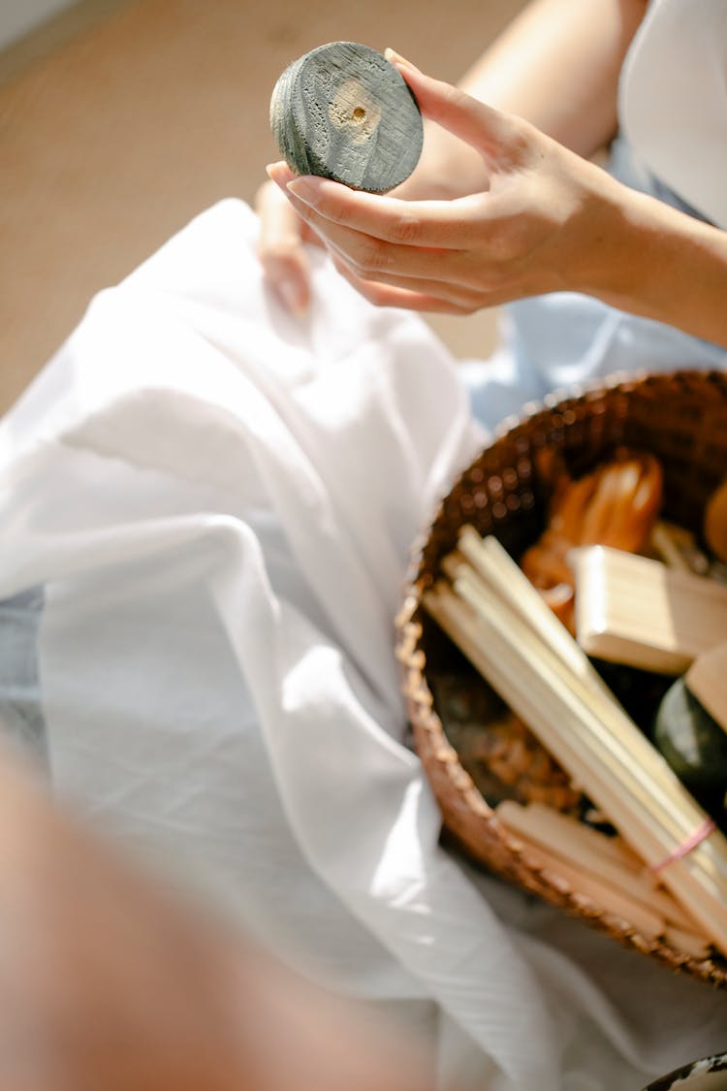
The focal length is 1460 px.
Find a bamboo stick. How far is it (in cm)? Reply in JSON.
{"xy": [567, 652], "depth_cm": 73.0}
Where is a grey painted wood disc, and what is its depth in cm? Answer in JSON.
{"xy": [347, 118], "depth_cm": 56.7}
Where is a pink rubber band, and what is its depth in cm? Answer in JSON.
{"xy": [686, 845], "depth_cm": 69.1}
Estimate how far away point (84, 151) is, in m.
0.69
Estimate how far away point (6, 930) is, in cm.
45.5
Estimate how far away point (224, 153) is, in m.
0.74
